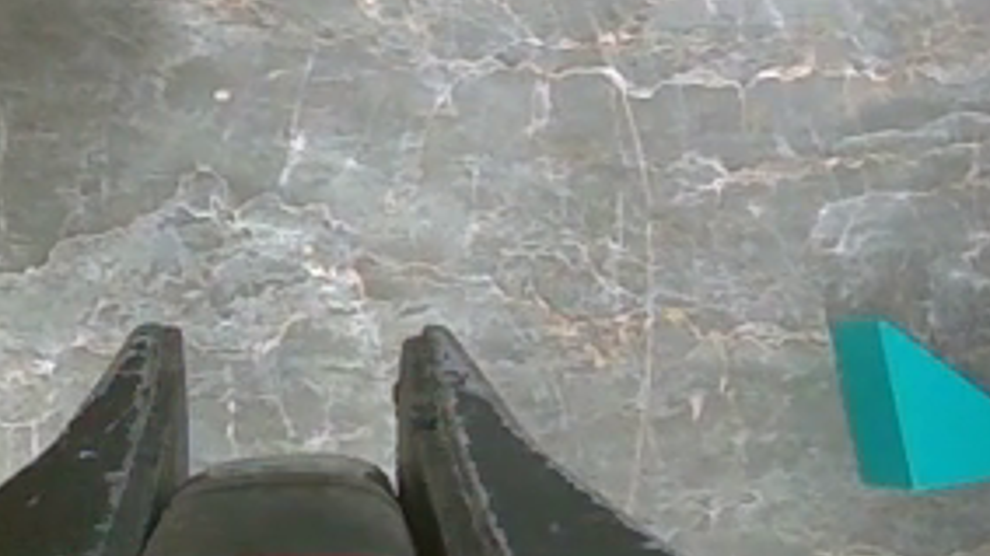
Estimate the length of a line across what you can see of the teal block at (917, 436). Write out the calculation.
True span ≈ 2.8 cm
Edge pixels: (881, 488), (960, 377)
Span in pixels = √((960 - 881)² + (488 - 377)²) = 136 px
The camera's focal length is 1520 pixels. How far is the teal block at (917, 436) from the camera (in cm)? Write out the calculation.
Distance = focal length × true span / span in pixels = 1520 × 2.8 / 136 = 31.3 cm
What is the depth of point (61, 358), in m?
0.318
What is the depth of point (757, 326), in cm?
32.8
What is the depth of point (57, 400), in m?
0.317
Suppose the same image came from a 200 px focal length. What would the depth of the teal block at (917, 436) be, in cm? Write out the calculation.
Distance = focal length × true span / span in pixels = 200 × 2.8 / 136 = 4.1 cm
